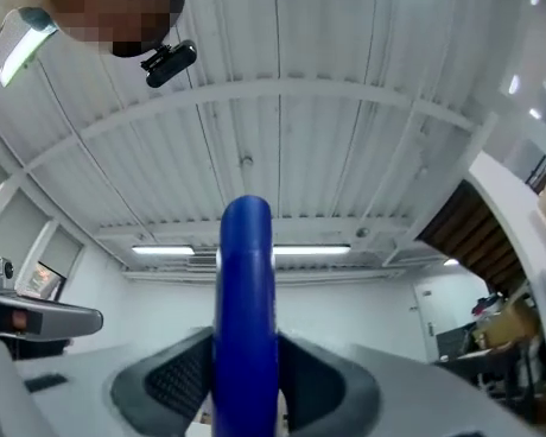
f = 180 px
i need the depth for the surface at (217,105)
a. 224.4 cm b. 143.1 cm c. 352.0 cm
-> b
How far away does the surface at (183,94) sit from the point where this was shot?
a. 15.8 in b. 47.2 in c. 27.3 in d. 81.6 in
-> b
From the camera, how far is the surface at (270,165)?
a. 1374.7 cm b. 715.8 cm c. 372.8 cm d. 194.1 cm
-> d
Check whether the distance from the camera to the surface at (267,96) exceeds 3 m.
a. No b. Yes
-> a
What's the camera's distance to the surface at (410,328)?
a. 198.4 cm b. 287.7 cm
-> b
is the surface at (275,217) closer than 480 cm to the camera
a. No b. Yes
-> b
